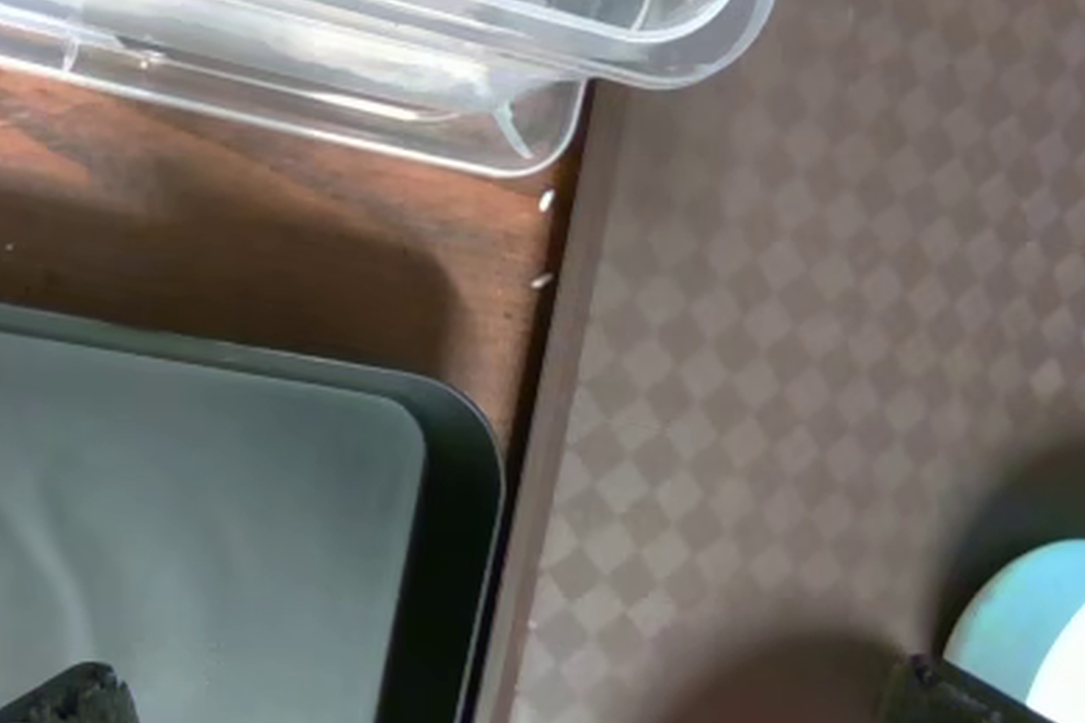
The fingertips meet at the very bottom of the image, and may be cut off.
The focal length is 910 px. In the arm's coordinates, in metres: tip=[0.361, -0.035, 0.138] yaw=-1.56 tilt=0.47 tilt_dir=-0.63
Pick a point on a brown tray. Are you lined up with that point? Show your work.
Brown tray: at (922, 232)
Spot straight below the gripper: (331, 475)
Offset right in the picture: about 0.178 m
Offset up in the picture: about 0.067 m
Picture right, in the arm's axes = (cos(yaw), sin(yaw)) = (cos(-1.56), sin(-1.56)) = (0.011, -1.000)
Picture up, in the arm's axes = (-sin(yaw), cos(yaw)) = (1.000, 0.011)
Move = offset right * picture right + offset up * picture up = 0.178 * (0.011, -1.000) + 0.067 * (1.000, 0.011) = (0.069, -0.177) m
New position = tip + move = (0.361, -0.035) + (0.069, -0.177) = (0.430, -0.212) m
Length of the move = sqrt(0.069^2 + (-0.177)^2) = 0.190 m
Lined up (within 0.02 m)? 0.190 >= 0.02, so no
